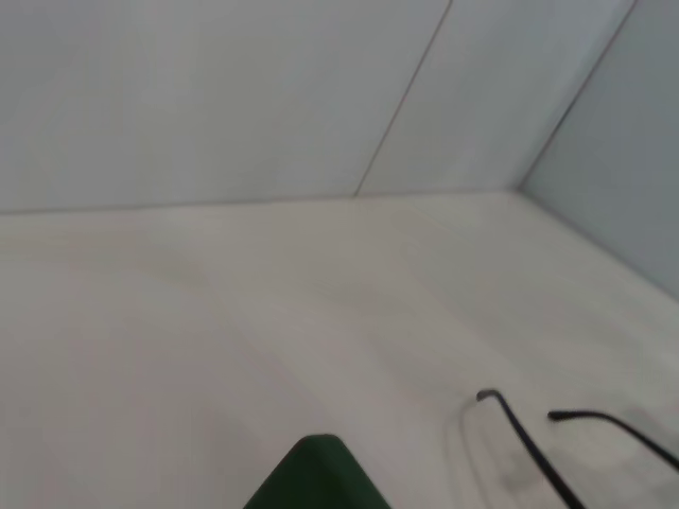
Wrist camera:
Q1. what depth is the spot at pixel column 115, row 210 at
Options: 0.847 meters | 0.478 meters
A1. 0.478 meters

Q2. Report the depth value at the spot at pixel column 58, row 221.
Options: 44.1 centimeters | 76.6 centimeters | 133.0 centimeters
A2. 44.1 centimeters

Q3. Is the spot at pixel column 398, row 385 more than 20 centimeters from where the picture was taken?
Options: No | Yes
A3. Yes

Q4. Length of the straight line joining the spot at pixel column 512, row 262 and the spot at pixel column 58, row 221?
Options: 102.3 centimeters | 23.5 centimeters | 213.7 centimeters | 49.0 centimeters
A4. 49.0 centimeters

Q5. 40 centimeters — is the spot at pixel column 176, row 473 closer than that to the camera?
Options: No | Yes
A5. Yes

